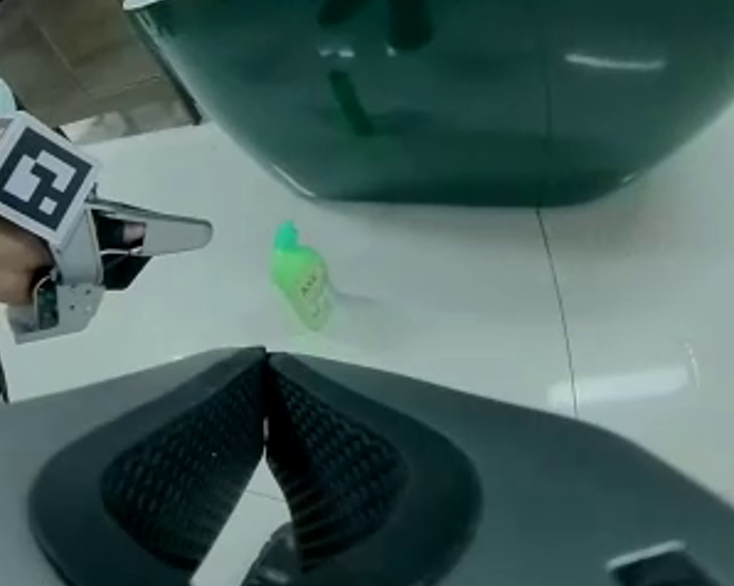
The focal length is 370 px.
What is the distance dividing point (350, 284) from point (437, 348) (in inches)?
7.19

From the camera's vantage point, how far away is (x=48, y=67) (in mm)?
768

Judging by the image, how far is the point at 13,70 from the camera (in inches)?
29.85

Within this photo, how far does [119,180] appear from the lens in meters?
0.963

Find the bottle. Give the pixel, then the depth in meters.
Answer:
(296, 274), 0.506 meters

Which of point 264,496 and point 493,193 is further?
point 493,193

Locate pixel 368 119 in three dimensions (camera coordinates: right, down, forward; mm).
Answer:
(9, -238, 485)

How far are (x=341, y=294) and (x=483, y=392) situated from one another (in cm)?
27.7

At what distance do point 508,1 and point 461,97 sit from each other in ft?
0.457

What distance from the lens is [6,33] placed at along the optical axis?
624 mm

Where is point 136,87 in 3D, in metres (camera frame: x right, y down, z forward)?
(-0.694, -0.601, 0.864)

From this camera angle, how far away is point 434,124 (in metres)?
0.480

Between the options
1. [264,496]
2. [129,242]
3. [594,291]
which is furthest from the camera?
[594,291]

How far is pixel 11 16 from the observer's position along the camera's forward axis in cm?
57.7

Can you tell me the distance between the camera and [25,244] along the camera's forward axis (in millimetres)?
193

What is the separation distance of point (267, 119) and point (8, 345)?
0.905 meters

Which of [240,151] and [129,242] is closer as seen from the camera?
[129,242]

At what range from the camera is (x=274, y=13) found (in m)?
0.324
